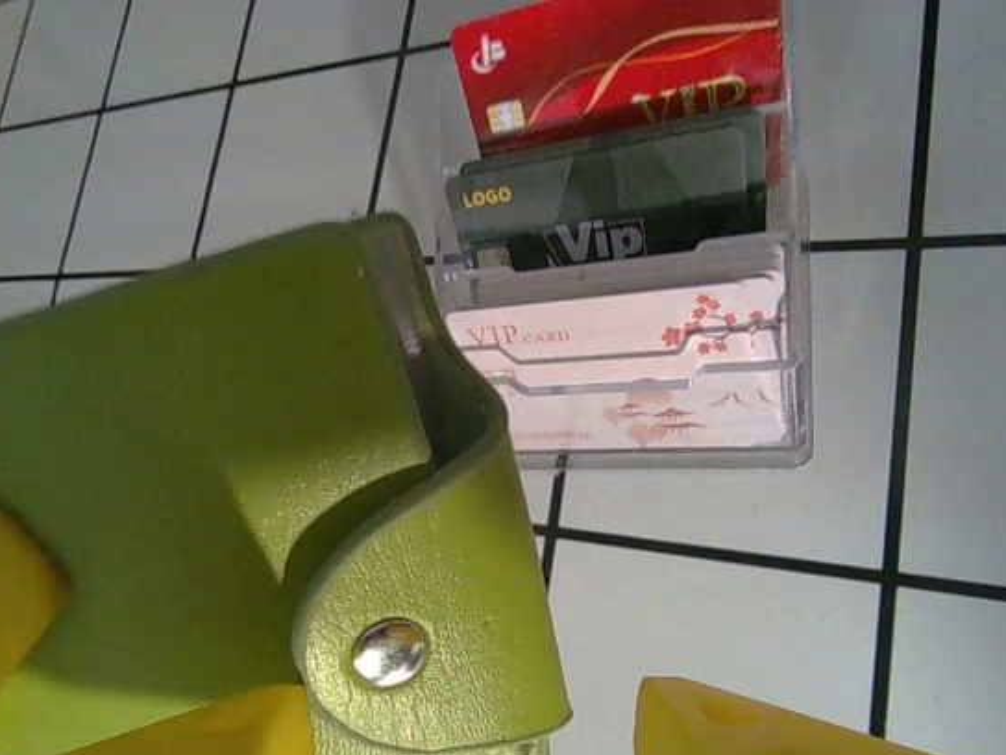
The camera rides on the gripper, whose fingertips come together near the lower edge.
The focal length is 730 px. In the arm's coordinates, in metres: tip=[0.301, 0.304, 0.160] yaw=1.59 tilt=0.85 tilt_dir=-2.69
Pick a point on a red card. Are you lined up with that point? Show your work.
Red card: pixel (555, 69)
Going straight down, the gripper lands at: (472, 721)
Offset right in the picture ≈ -0.003 m
Offset up in the picture ≈ 0.166 m
Picture right, in the arm's axes = (cos(yaw), sin(yaw)) = (cos(1.59), sin(1.59)) = (-0.019, 1.000)
Picture up, in the arm's axes = (-sin(yaw), cos(yaw)) = (-1.000, -0.019)
Move = offset right × picture right + offset up × picture up = -0.003 × (-0.019, 1.000) + 0.166 × (-1.000, -0.019) = (-0.166, -0.006) m
Goal = tip + move = (0.301, 0.304) + (-0.166, -0.006) = (0.135, 0.298) m
Distance to move = √((-0.166)² + (-0.006)²) = 0.166 m
Lined up (within 0.02 m)? 0.166 ≥ 0.02, so no
